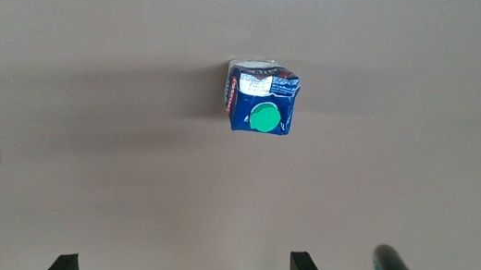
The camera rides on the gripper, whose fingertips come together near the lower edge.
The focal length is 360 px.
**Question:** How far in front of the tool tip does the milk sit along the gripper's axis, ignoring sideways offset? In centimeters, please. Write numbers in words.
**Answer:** twenty-three centimetres

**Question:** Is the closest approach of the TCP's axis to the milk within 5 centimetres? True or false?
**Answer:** false

